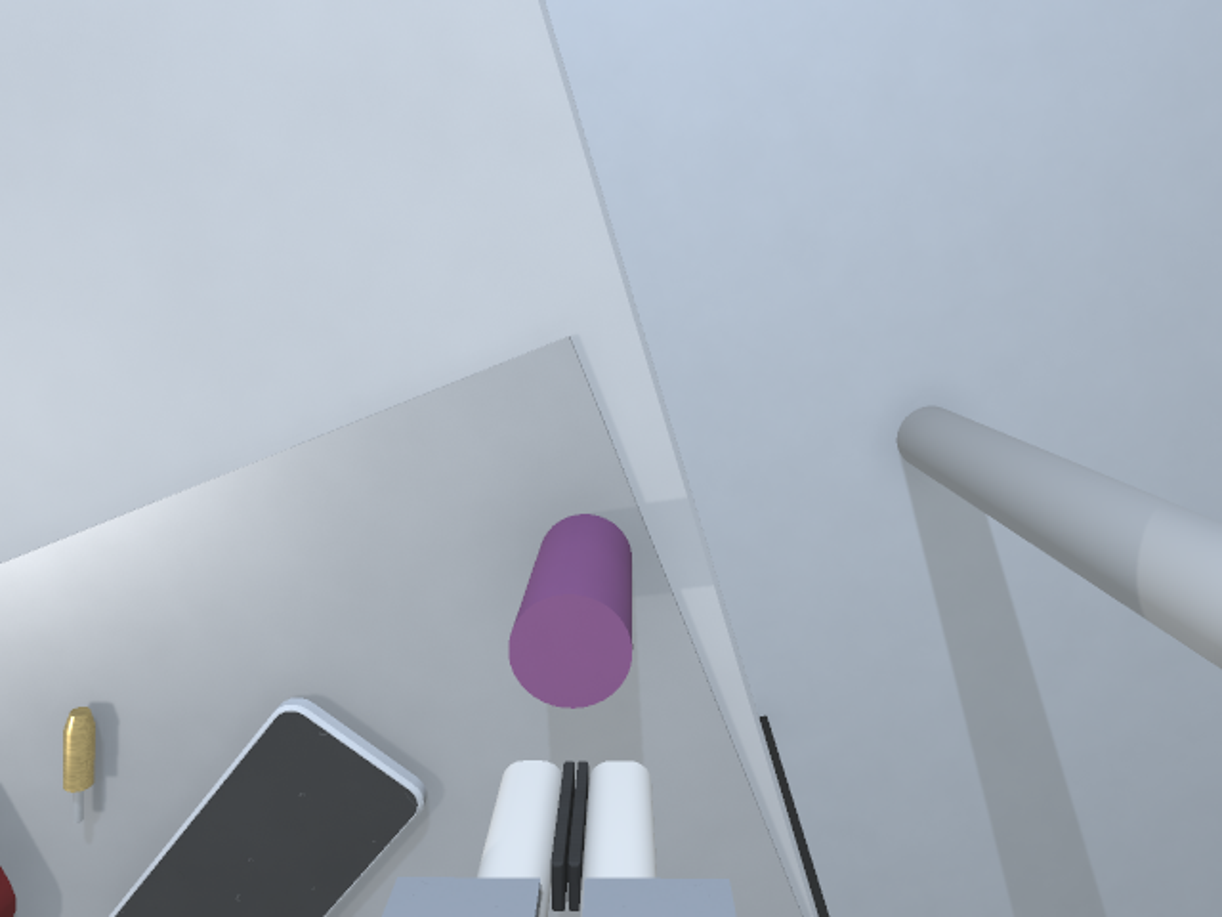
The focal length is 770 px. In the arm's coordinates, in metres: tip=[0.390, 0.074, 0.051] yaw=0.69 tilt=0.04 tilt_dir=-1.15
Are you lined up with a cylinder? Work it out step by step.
Cylinder: at (575, 616)
Where the gripper would land: (592, 639)
Error right in the image ≈ -0.004 m
Error up in the image ≈ 0.007 m
Image right, in the arm's axes = (cos(yaw), sin(yaw)) = (cos(0.69), sin(0.69)) = (0.771, 0.637)
Image up, in the arm's axes = (-sin(yaw), cos(yaw)) = (-0.637, 0.771)
Move = error right · image right + error up · image up = -0.004 · (0.771, 0.637) + 0.007 · (-0.637, 0.771) = (-0.008, 0.003) m
Goal = tip + move = (0.390, 0.074) + (-0.008, 0.003) = (0.382, 0.077) m
Length of the move = √((-0.008)² + 0.003²) = 0.009 m
Lined up (within 0.02 m)? 0.009 < 0.02, so yes
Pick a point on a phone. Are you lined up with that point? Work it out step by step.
Phone: at (283, 826)
Where the gripper would land: (592, 639)
Error right in the image ≈ -0.132 m
Error up in the image ≈ -0.117 m
Image right, in the arm's axes = (cos(yaw), sin(yaw)) = (cos(0.69), sin(0.69)) = (0.771, 0.637)
Image up, in the arm's axes = (-sin(yaw), cos(yaw)) = (-0.637, 0.771)
Move = error right · image right + error up · image up = -0.132 · (0.771, 0.637) + (-0.117) · (-0.637, 0.771) = (-0.027, -0.174) m
Goal = tip + move = (0.390, 0.074) + (-0.027, -0.174) = (0.363, -0.100) m
Length of the move = √((-0.027)² + (-0.174)²) = 0.176 m
Lined up (within 0.02 m)? 0.176 ≥ 0.02, so no
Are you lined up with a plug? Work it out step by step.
Plug: at (79, 757)
Where the gripper would land: (592, 639)
Error right in the image ≈ -0.211 m
Error up in the image ≈ -0.085 m
Image right, in the arm's axes = (cos(yaw), sin(yaw)) = (cos(0.69), sin(0.69)) = (0.771, 0.637)
Image up, in the arm's axes = (-sin(yaw), cos(yaw)) = (-0.637, 0.771)
Move = error right · image right + error up · image up = -0.211 · (0.771, 0.637) + (-0.085) · (-0.637, 0.771) = (-0.109, -0.200) m
Goal = tip + move = (0.390, 0.074) + (-0.109, -0.200) = (0.281, -0.126) m
Length of the move = √((-0.109)² + (-0.200)²) = 0.228 m
Lined up (within 0.02 m)? 0.228 ≥ 0.02, so no
